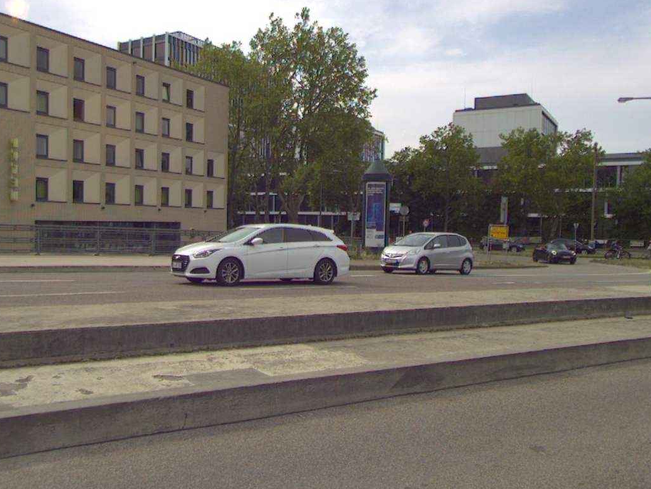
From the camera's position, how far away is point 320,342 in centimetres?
677

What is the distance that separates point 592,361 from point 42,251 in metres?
18.2

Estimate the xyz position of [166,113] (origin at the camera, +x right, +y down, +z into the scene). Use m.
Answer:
(-13.24, -10.49, 50.51)

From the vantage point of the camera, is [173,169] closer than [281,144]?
Yes

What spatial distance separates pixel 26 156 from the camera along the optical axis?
37.9 m

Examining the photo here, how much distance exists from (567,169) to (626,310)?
223ft

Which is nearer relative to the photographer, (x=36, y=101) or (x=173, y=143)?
(x=36, y=101)

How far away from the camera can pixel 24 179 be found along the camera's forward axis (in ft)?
124

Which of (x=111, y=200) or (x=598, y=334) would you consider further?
(x=111, y=200)

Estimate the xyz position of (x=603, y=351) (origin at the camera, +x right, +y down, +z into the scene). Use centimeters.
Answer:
(341, 128, 844)

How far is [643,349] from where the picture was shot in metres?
9.02

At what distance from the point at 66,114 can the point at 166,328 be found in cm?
3946

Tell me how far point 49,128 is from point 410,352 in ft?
129

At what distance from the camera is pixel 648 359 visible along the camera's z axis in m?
8.31

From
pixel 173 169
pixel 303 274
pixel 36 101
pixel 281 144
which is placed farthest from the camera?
pixel 281 144

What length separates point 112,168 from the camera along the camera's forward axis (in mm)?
45046

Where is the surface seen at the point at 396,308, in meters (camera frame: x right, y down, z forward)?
(0.88, 0.78, 8.20)

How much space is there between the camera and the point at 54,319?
5723 mm

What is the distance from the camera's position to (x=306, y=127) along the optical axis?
207ft

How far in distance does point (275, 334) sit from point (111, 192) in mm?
41476

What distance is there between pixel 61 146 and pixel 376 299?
37.6 m

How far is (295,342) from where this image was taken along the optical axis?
659cm

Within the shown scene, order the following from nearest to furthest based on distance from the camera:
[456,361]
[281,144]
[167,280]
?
[456,361]
[167,280]
[281,144]
